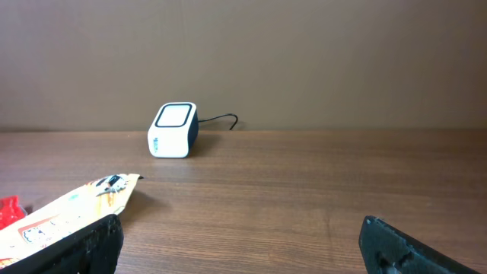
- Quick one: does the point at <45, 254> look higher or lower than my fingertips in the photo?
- Lower
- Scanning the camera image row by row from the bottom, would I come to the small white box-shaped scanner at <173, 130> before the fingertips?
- No
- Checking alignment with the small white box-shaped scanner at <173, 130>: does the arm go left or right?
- Left
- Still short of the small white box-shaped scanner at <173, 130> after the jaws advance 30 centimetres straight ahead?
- Yes
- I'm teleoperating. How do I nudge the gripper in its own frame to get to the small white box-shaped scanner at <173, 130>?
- Left 14.4 centimetres / down 13.1 centimetres / forward 39.9 centimetres
